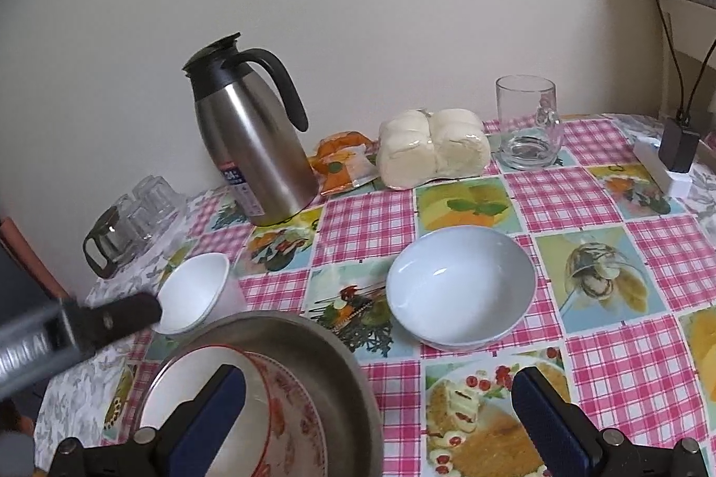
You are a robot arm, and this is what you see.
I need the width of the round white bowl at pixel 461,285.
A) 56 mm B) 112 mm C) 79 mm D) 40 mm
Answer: B) 112 mm
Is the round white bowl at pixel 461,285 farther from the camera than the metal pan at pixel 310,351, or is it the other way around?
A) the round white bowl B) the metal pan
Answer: A) the round white bowl
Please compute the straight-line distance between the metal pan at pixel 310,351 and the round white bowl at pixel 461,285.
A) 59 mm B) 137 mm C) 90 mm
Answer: B) 137 mm
